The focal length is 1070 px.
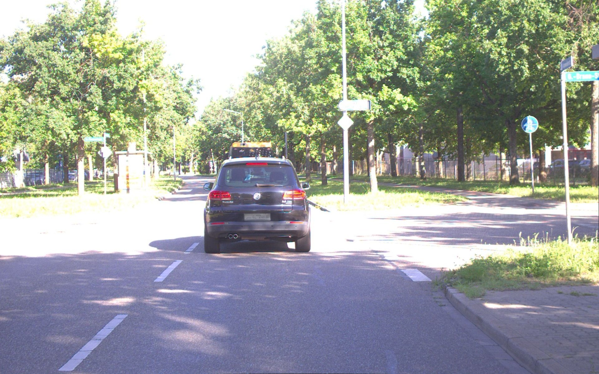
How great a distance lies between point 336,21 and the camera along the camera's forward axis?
42502mm

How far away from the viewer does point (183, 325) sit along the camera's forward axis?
34.1 feet

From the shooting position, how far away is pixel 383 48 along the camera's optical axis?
135 ft

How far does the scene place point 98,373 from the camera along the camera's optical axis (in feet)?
26.4

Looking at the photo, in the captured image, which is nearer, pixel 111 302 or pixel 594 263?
pixel 111 302

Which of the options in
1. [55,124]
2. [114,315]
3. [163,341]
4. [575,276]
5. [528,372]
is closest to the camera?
[528,372]

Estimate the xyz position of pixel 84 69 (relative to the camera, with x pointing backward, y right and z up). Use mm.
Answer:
(-47545, -9491, 5003)

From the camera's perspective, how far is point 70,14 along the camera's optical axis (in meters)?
46.5

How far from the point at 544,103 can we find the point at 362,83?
9.59 m

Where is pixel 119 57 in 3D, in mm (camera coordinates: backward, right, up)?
(-50344, -8360, 5883)

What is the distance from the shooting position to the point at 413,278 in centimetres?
1443

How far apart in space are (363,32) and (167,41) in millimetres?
10500

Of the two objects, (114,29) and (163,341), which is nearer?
(163,341)

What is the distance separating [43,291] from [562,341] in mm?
7118

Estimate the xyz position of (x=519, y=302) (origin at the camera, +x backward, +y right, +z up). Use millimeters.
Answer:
(-11362, 2361, -1256)

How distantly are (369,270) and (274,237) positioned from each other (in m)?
2.43

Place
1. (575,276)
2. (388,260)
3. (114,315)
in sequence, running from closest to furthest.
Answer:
(114,315)
(575,276)
(388,260)

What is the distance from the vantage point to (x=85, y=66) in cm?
4780

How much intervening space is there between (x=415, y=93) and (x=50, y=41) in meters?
16.1

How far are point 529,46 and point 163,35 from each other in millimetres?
24275

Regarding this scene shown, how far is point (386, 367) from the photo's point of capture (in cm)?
840

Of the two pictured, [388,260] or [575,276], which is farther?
[388,260]

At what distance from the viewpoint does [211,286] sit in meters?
13.5
